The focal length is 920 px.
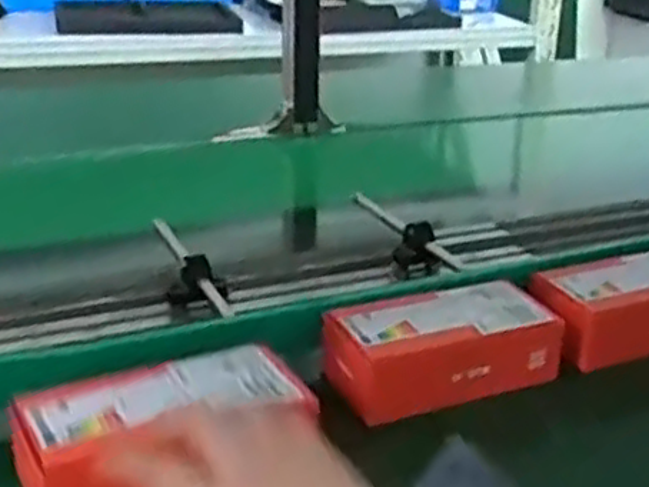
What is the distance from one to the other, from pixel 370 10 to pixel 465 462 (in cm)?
208.9

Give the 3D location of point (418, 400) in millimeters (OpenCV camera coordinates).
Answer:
(71, 119, 687)

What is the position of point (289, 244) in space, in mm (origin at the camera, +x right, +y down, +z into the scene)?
(-51, 3, 1399)

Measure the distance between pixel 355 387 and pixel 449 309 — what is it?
0.341ft

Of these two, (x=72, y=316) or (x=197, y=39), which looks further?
(x=197, y=39)

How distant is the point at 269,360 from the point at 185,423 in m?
0.221

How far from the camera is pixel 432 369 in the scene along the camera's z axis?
0.691m

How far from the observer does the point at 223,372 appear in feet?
2.157

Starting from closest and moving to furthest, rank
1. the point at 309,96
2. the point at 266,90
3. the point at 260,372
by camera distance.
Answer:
the point at 260,372 → the point at 309,96 → the point at 266,90

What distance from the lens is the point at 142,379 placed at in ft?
2.123

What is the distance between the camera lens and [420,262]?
0.935m

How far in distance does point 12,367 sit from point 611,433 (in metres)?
0.467

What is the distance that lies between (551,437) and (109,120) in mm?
1177

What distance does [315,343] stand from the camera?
0.761 m

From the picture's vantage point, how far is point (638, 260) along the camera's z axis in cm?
81.7

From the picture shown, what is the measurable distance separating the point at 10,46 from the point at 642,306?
5.855 feet

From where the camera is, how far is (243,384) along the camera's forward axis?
64.5 centimetres

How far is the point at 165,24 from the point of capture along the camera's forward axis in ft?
7.342

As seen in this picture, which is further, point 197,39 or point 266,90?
point 197,39

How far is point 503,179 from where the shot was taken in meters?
2.835

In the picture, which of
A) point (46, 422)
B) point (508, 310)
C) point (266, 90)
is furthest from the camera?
point (266, 90)

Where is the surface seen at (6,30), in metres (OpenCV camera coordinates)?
(-0.727, -0.490, 2.219)

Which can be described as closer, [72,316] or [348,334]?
[348,334]
